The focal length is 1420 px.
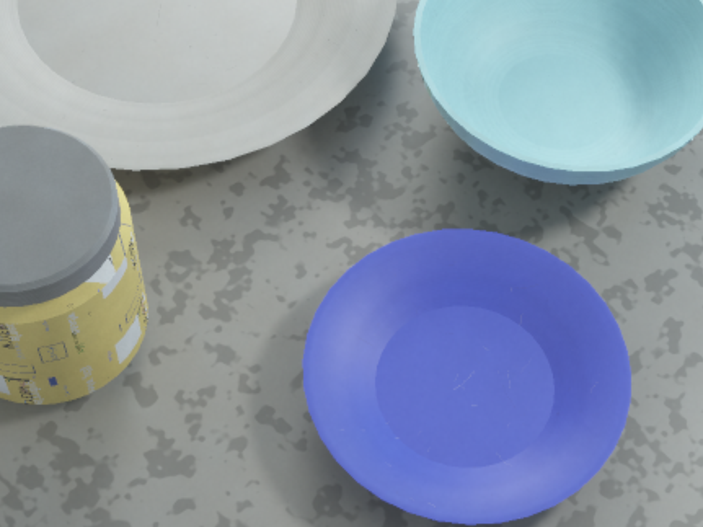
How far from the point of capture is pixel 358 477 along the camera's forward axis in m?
0.579

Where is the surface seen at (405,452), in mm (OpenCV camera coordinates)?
(23, 80, 600)

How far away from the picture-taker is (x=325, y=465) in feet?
1.979

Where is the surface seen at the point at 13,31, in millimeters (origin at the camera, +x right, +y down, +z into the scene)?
(-165, -113, 713)

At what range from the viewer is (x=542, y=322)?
63.3 cm

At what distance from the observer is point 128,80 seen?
0.701 metres

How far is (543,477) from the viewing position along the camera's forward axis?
1.928 ft

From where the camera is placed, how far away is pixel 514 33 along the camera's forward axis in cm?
72.1

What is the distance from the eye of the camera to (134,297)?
1.952 ft

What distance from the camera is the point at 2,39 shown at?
707 millimetres

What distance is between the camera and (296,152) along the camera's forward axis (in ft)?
2.255
